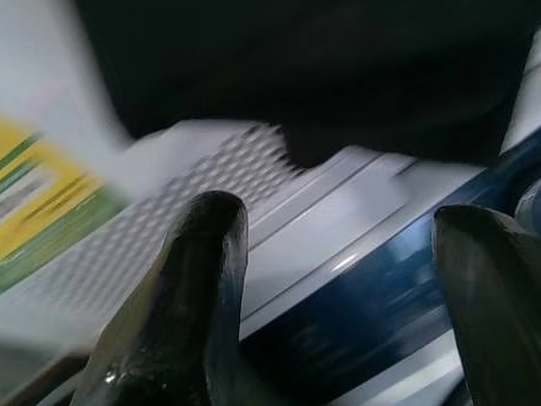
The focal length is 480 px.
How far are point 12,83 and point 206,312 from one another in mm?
127

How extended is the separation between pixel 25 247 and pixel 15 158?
0.155ft

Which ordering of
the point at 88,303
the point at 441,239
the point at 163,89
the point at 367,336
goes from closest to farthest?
the point at 441,239, the point at 163,89, the point at 88,303, the point at 367,336

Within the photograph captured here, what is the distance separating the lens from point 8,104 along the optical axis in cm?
15.8

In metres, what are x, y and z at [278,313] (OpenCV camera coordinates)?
(0.005, 0.070, 0.310)

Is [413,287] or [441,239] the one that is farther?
[413,287]

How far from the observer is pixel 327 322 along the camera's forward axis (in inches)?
12.43

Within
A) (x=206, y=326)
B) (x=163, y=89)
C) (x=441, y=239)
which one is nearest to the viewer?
(x=206, y=326)

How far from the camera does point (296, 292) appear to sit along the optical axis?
30.5cm

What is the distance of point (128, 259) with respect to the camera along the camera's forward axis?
22.4cm

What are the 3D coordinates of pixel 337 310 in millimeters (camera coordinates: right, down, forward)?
(44, 70, 312)

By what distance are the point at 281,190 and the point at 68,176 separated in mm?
93

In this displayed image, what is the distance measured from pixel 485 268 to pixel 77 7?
0.128m

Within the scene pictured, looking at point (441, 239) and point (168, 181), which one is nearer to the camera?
point (441, 239)

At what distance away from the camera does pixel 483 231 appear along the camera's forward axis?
3.10 inches

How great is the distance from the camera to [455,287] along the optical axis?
9.0 cm

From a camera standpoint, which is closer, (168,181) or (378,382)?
(168,181)

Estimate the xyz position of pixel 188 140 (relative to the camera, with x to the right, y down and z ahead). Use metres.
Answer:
(-0.031, -0.024, 0.181)

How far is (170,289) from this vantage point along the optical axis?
0.220 ft

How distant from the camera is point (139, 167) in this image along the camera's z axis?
0.606ft

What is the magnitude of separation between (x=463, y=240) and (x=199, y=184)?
13.4 centimetres

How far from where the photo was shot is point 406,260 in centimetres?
29.3

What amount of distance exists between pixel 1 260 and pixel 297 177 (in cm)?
13.1
